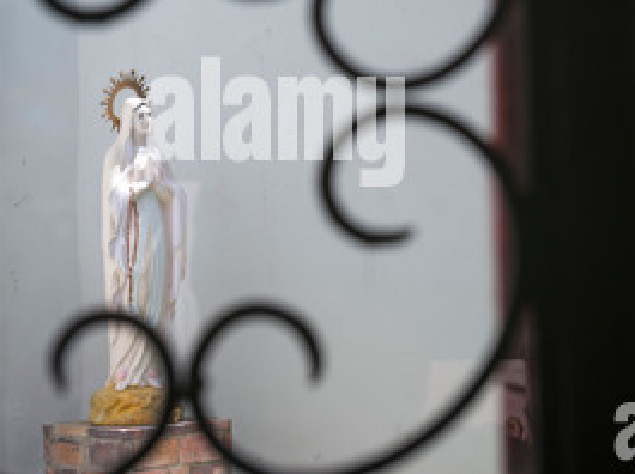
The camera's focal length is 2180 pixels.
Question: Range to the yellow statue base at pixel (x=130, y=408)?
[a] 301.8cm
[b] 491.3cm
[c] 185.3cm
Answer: b

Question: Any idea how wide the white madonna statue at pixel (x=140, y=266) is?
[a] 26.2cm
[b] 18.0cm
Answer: b

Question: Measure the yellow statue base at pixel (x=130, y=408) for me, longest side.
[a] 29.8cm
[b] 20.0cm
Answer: b

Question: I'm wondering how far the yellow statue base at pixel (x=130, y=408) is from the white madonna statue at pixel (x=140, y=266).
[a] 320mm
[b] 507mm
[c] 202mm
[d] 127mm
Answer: a

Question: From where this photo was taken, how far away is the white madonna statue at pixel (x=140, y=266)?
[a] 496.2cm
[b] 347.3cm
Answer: a

